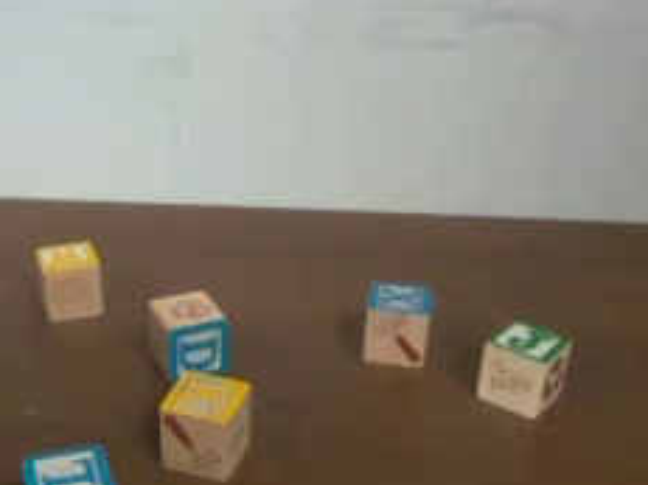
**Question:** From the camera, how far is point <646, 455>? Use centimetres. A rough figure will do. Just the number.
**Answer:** 41

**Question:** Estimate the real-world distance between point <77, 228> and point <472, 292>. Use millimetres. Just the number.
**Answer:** 259

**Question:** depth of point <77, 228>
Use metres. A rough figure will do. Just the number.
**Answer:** 0.60

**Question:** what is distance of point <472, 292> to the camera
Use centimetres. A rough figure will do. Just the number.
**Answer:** 54

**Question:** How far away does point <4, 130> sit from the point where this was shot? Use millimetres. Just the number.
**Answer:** 616

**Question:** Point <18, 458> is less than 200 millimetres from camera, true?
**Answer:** No

